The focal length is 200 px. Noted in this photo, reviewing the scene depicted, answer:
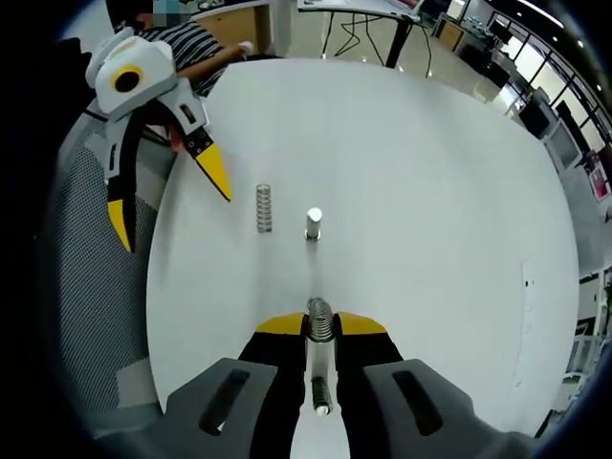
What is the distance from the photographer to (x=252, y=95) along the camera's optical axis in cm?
28.4

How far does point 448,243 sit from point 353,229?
128mm

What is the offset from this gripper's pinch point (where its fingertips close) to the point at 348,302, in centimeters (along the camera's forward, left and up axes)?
(6.3, -3.0, -1.3)

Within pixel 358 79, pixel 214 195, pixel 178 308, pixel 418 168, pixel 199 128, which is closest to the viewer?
pixel 199 128

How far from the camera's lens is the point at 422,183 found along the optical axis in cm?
23.8

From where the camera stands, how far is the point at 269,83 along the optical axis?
0.30 metres

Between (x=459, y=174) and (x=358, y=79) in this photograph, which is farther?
(x=358, y=79)

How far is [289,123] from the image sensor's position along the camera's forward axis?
0.854 feet

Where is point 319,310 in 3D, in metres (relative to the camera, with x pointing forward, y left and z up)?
(0.124, -0.004, -0.054)

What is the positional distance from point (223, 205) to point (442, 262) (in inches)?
10.47

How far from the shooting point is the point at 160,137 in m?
0.21

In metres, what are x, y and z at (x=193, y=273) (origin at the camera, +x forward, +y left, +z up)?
(0.190, 0.131, -0.051)

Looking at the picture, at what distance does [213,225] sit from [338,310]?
0.528ft

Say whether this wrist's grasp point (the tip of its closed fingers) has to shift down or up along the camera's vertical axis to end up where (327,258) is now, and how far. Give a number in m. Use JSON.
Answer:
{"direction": "up", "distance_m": 0.030}

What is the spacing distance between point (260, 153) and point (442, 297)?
28.3 centimetres

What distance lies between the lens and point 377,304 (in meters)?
0.19

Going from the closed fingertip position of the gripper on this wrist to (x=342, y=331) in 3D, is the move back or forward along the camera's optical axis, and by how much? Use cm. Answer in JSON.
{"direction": "back", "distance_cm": 4.0}

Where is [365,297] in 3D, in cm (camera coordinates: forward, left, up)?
(19.0, -5.2, -7.1)

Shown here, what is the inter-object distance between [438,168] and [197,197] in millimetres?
330

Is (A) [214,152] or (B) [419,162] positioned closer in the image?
(A) [214,152]

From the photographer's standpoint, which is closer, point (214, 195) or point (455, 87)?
point (214, 195)

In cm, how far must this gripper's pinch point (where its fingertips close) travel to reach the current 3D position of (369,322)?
4.3

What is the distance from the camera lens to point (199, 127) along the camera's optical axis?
140 mm

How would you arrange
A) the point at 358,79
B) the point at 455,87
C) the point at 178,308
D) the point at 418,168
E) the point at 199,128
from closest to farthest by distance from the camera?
the point at 199,128, the point at 178,308, the point at 418,168, the point at 358,79, the point at 455,87

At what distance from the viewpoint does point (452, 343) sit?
0.17 m

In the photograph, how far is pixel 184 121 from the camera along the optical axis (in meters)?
0.13

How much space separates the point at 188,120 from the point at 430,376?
223 mm
